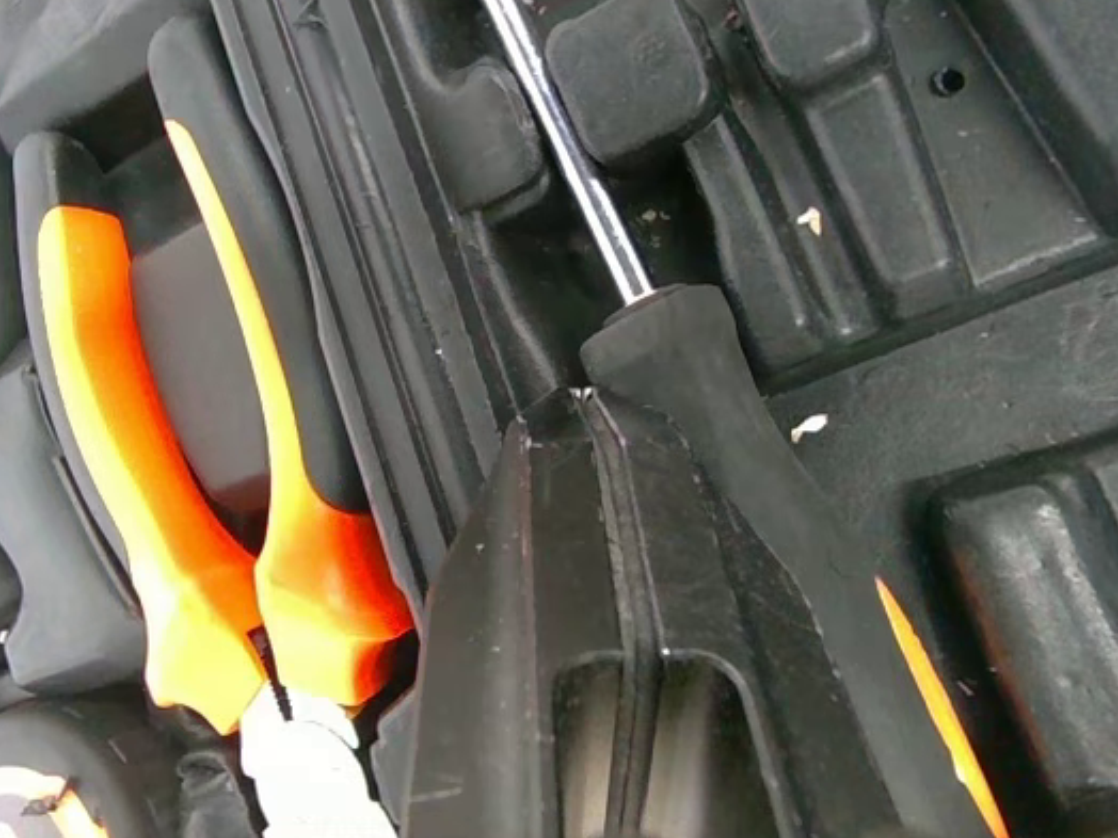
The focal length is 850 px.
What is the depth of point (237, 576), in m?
0.123
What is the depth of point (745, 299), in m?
0.098
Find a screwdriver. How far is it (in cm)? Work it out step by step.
Position in the image: (671, 352)
Edges: (626, 395), (738, 333)
Apparent size = √((738 - 626)² + (395 - 333)²) = 128 px
Real size ≈ 1.5 cm
Depth = focal length · real size / apparent size = 850 · 1.5 / 128 = 10.0 cm
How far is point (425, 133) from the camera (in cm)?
11.1
